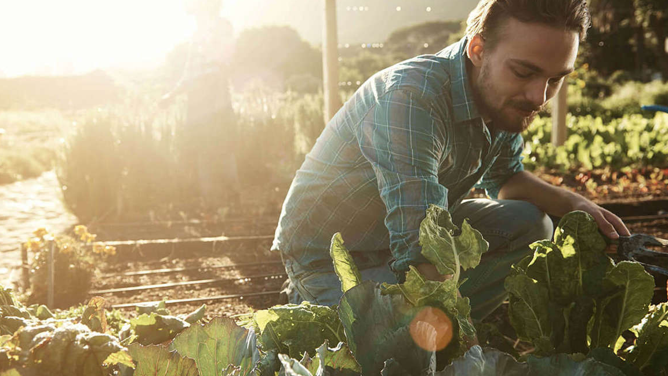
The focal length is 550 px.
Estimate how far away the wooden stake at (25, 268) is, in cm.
340.0
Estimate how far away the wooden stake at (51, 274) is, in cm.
288.3
